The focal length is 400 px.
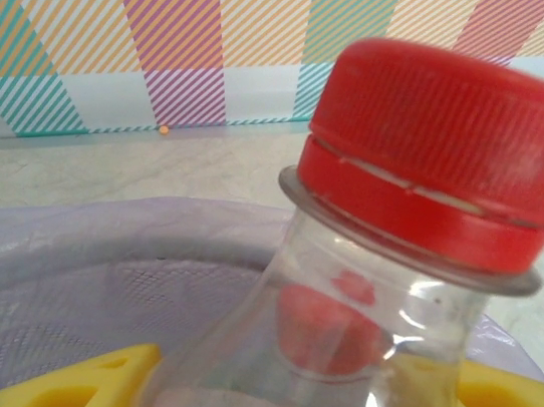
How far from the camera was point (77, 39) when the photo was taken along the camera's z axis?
1.258 ft

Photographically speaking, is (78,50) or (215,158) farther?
(215,158)

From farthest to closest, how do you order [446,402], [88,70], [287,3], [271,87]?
[271,87], [88,70], [287,3], [446,402]

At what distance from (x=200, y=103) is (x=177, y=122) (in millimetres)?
44

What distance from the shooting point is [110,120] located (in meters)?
0.485

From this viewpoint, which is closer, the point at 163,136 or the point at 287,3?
the point at 287,3

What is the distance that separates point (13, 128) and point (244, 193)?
296 mm

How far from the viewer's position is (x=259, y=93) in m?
0.481

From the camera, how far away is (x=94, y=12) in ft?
1.188

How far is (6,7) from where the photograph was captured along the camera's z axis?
1.137ft

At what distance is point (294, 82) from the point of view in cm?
47.2

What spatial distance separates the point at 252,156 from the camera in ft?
1.574

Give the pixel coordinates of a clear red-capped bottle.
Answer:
[393,274]

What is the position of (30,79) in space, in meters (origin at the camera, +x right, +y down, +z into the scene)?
(-0.257, -0.132, 0.416)

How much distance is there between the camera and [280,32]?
0.409 m

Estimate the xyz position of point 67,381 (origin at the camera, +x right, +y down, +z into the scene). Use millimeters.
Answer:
(-37, 32, 69)

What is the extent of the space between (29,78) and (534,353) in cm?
59.6

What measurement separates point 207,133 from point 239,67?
96 mm
